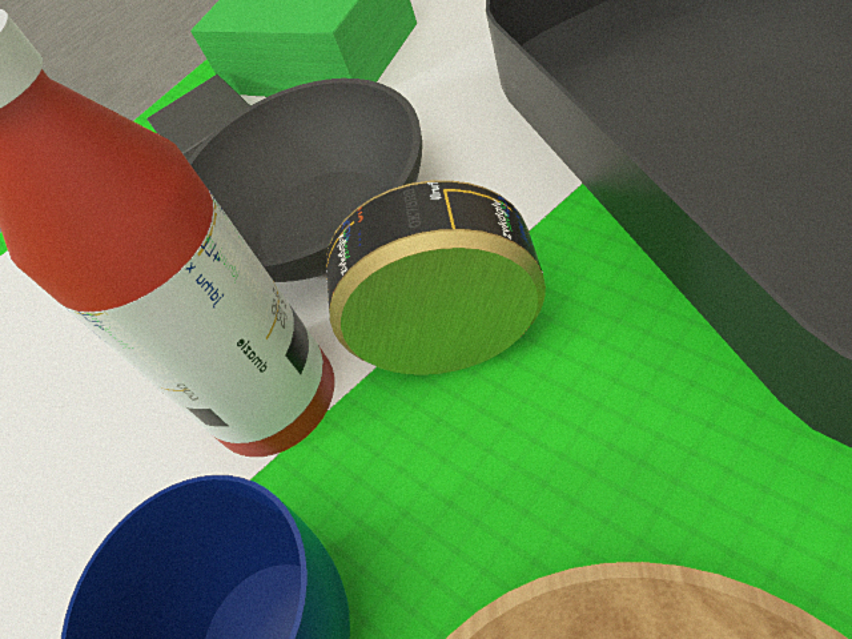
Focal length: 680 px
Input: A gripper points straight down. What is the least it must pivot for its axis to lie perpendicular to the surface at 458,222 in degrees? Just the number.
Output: 24
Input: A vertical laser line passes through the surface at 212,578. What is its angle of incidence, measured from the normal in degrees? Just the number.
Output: 72
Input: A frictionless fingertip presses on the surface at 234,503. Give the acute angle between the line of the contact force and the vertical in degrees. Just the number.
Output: 87
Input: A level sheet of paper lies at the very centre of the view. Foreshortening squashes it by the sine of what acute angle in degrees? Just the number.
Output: 51
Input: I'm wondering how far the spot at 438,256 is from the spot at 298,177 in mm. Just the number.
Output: 191
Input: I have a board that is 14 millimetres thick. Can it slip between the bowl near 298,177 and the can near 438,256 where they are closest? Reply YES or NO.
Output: YES
